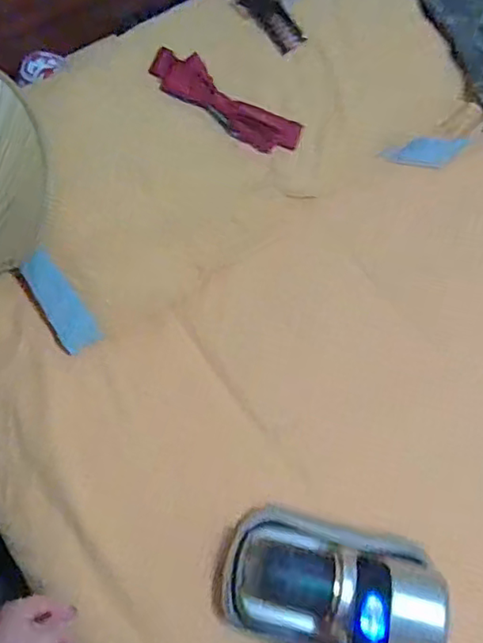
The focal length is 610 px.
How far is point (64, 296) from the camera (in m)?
0.724
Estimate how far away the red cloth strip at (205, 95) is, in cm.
79.4
